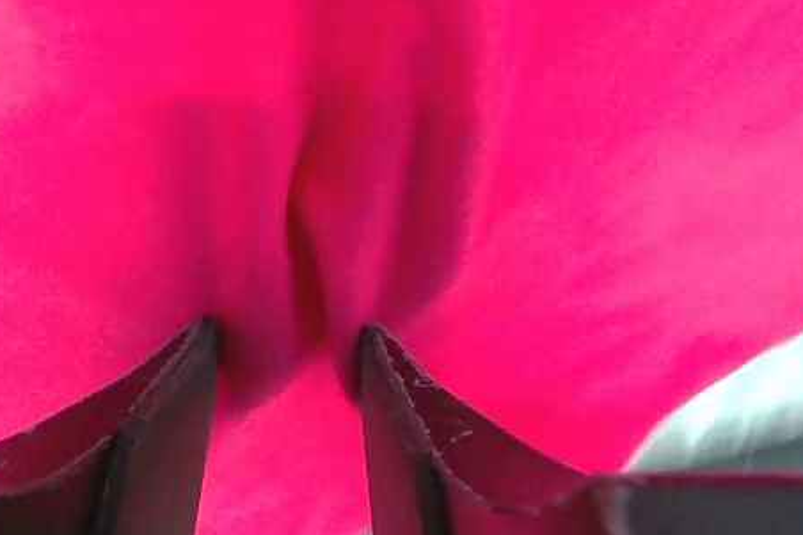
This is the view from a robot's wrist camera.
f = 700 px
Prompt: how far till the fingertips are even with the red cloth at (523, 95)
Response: 3.0 cm.

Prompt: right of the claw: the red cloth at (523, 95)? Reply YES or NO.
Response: YES.

